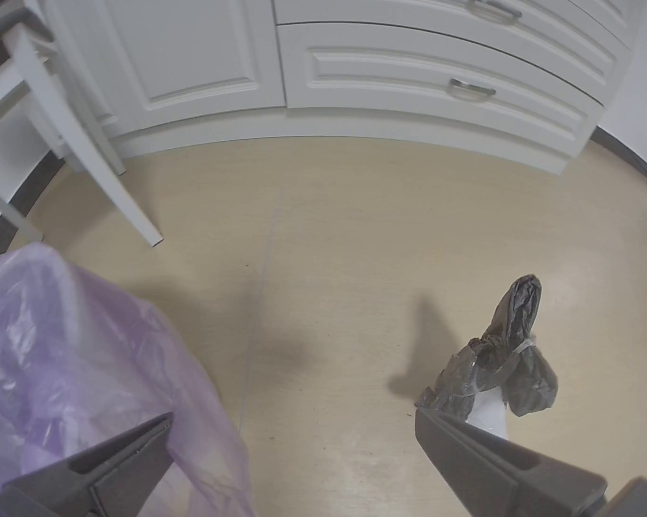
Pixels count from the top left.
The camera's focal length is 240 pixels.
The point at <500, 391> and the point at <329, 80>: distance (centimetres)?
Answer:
58.8 cm
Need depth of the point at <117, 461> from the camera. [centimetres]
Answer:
3.5 cm
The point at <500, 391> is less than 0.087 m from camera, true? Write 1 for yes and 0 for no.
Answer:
0
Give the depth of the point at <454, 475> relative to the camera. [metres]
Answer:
0.056 m
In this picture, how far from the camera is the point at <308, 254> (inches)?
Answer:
15.3 in
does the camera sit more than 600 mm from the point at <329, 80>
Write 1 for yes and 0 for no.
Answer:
0
